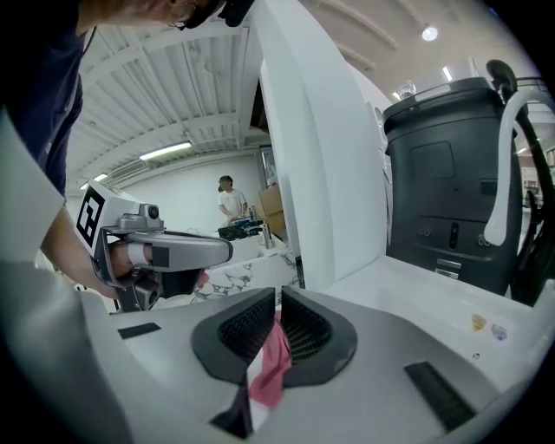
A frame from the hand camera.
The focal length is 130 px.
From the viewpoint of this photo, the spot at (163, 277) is 4.9 inches away.
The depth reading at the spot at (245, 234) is 54.6 inches.
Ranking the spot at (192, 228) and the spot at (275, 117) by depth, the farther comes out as the spot at (192, 228).
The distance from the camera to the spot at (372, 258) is 13.9 inches.
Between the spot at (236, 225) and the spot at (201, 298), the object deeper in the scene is the spot at (236, 225).
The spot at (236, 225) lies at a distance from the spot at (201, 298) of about 38.3 inches.
